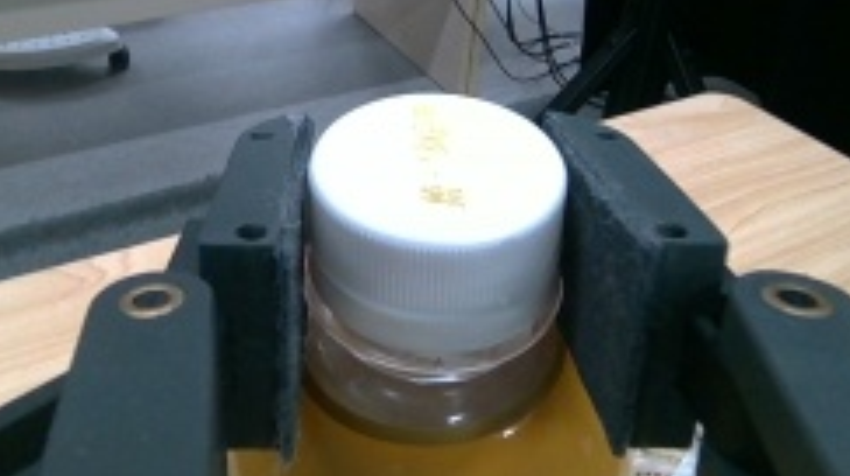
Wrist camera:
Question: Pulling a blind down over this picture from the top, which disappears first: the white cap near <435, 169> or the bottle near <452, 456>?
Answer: the white cap

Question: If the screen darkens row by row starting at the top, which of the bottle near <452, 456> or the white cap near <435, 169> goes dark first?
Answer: the white cap

